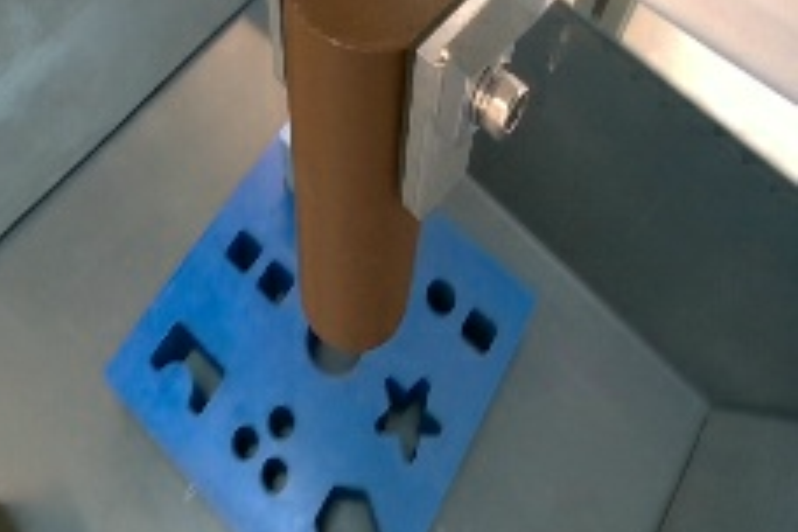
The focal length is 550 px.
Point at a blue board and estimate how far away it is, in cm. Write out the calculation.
Pixel: (337, 488)
Opposite edges: (166, 288), (451, 478)
Size in the image = √((451 − 166)² + (478 − 288)²) = 343 px
Physical size ≈ 23.0 cm
Depth = focal length × physical size ÷ size in the image = 550 × 23.0 ÷ 343 = 36.9 cm
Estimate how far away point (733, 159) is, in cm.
34.3
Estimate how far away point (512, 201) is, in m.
0.482
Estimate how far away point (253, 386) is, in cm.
38.6
